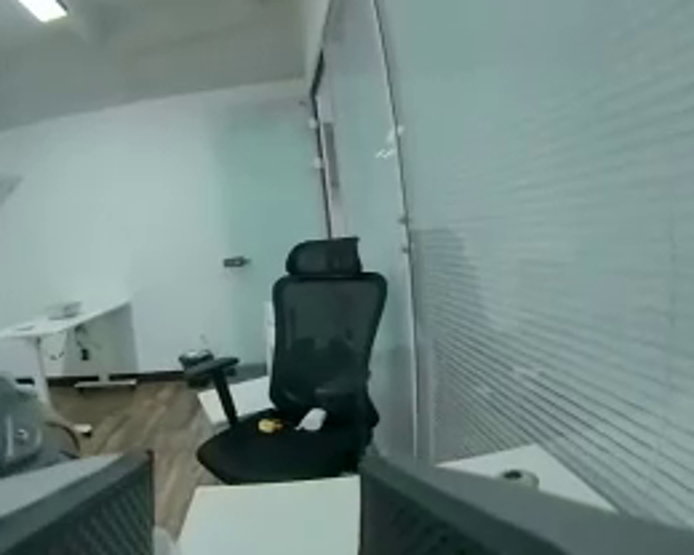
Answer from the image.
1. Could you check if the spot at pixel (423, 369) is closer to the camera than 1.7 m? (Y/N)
Y
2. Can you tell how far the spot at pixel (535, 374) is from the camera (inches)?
~28.4 in
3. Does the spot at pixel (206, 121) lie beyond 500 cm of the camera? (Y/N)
N
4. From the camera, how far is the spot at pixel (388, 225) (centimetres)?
~150.0 cm
